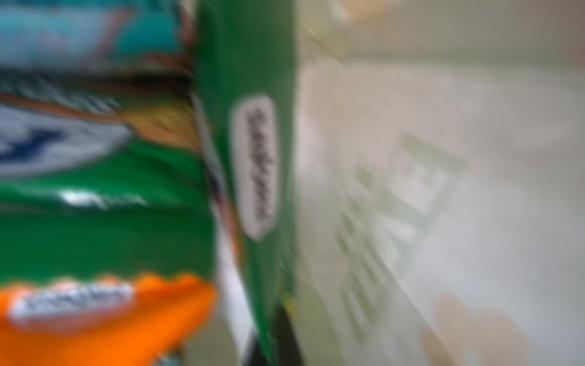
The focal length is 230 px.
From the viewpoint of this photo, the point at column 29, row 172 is 5 cm away.
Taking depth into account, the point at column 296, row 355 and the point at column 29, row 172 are 8 cm apart.
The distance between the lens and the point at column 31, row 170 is 5 cm.
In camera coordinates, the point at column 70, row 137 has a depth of 6 cm.
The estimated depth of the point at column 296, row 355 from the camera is 7 cm.
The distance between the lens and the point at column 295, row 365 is 6 cm.
